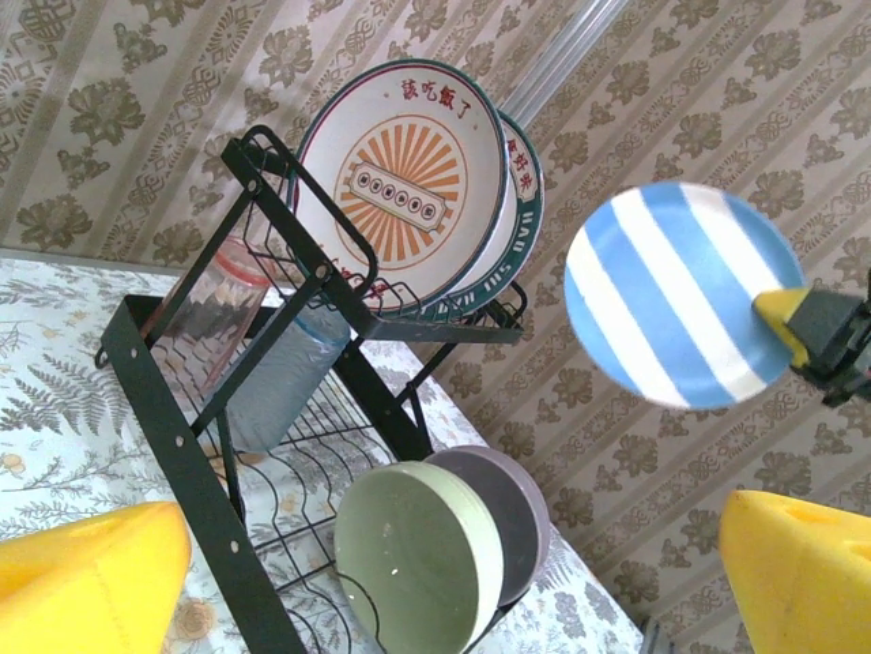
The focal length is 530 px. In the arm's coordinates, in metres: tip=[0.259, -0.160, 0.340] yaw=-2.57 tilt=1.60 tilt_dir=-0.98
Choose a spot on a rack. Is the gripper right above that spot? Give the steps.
Rack: at (259, 510)
Where the gripper would land: below the image
Gap right in the image ~ 0.031 m
Gap up in the image ~ 0.300 m
Image right, in the arm's axes = (cos(yaw), sin(yaw)) = (cos(-2.57), sin(-2.57)) = (-0.841, -0.541)
Image up, in the arm's axes = (-sin(yaw), cos(yaw)) = (0.541, -0.841)
Move = gap right * image right + gap up * image up = 0.031 * (-0.841, -0.541) + 0.300 * (0.541, -0.841) = (0.136, -0.269) m
Target = tip + move = (0.259, -0.160) + (0.136, -0.269) = (0.395, -0.429) m
Distance to move = sqrt(0.136**2 + (-0.269)**2) = 0.301 m
Lined up (within 0.02 m)? 0.301 >= 0.02, so no
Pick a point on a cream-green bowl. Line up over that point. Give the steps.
Cream-green bowl: at (418, 545)
Where the gripper would land: below the image
Gap right in the image ~ 0.156 m
Gap up in the image ~ 0.272 m
Image right, in the arm's axes = (cos(yaw), sin(yaw)) = (cos(-2.57), sin(-2.57)) = (-0.841, -0.541)
Image up, in the arm's axes = (-sin(yaw), cos(yaw)) = (0.541, -0.841)
Move = gap right * image right + gap up * image up = 0.156 * (-0.841, -0.541) + 0.272 * (0.541, -0.841) = (0.016, -0.313) m
Target = tip + move = (0.259, -0.160) + (0.016, -0.313) = (0.275, -0.473) m
Distance to move = sqrt(0.016**2 + (-0.313)**2) = 0.313 m
Lined up before moving (within 0.02 m)? 0.313 >= 0.02, so no
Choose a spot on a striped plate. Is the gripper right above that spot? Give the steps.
Striped plate: at (670, 262)
Where the gripper would land: below the image
Gap right in the image ~ 0.197 m
Gap up in the image ~ 0.371 m
Image right, in the arm's axes = (cos(yaw), sin(yaw)) = (cos(-2.57), sin(-2.57)) = (-0.841, -0.541)
Image up, in the arm's axes = (-sin(yaw), cos(yaw)) = (0.541, -0.841)
Move = gap right * image right + gap up * image up = 0.197 * (-0.841, -0.541) + 0.371 * (0.541, -0.841) = (0.035, -0.419) m
Target = tip + move = (0.259, -0.160) + (0.035, -0.419) = (0.294, -0.579) m
Distance to move = sqrt(0.035**2 + (-0.419)**2) = 0.420 m
Lined up (within 0.02 m)? 0.420 >= 0.02, so no
